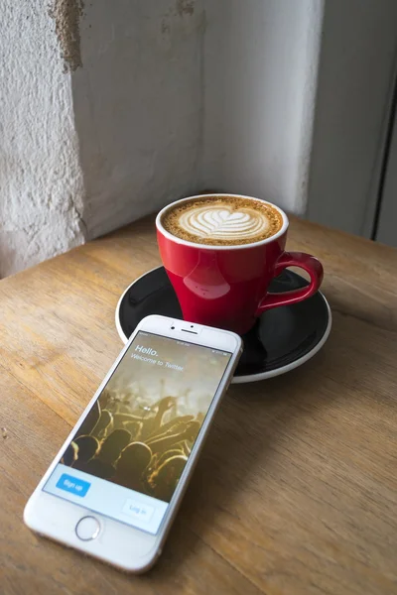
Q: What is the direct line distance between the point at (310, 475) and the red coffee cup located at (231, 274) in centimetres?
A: approx. 12.3 cm
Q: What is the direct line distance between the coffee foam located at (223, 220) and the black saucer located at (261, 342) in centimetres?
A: approx. 8.1 cm
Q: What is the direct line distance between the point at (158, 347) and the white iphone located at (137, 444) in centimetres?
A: approx. 6.8 cm
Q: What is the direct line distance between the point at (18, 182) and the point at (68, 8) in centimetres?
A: approx. 16.3 cm
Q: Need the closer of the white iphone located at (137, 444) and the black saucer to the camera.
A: the white iphone
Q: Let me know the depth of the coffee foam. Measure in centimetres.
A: approx. 47.1 cm
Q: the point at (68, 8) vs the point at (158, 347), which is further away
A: the point at (68, 8)
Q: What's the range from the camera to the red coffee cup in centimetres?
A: approx. 43.5 cm
